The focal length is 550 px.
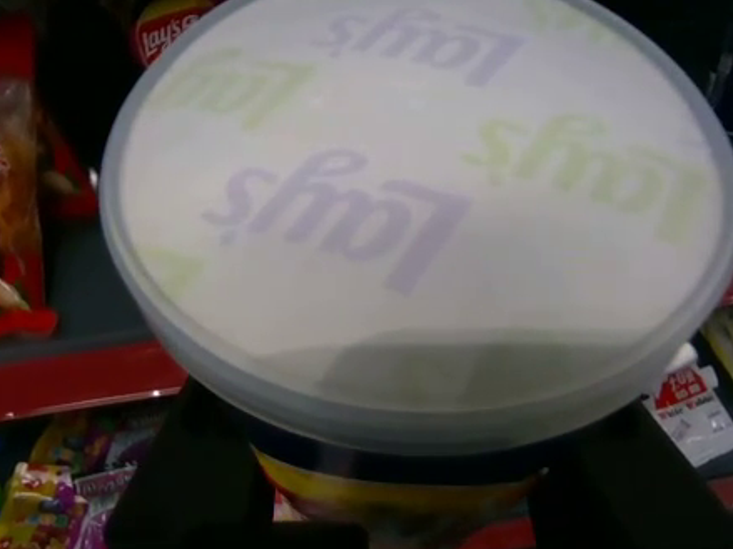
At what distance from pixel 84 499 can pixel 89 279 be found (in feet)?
1.342

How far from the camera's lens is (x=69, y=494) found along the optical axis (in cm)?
67.5

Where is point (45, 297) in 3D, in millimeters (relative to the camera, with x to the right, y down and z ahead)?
(-235, 17, 387)

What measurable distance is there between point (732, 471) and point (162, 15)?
2.700ft

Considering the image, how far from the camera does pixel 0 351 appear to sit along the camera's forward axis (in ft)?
1.146

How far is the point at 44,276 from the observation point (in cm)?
41.0

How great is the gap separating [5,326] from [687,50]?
26.90 inches

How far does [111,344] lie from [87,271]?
0.095 metres

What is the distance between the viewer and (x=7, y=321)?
35.6cm

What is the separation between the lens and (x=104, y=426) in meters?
0.776

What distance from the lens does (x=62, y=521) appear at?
0.657 m

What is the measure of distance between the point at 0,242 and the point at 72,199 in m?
0.118

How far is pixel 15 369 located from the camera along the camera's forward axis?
0.344m

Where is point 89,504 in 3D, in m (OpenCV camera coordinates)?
(-0.347, 0.289, 0.658)

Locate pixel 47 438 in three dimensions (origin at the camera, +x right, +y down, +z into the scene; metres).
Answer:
(-0.459, 0.236, 0.757)

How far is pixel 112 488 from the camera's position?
2.191 feet

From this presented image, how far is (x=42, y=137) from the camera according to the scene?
466mm
